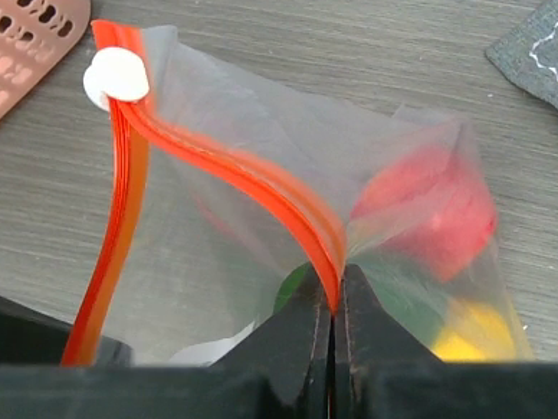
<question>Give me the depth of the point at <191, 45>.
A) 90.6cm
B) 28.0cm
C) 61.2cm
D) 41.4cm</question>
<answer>D</answer>
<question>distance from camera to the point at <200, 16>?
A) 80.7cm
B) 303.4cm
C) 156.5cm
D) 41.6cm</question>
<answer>D</answer>
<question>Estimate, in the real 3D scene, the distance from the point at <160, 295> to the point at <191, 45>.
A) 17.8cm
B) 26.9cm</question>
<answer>A</answer>
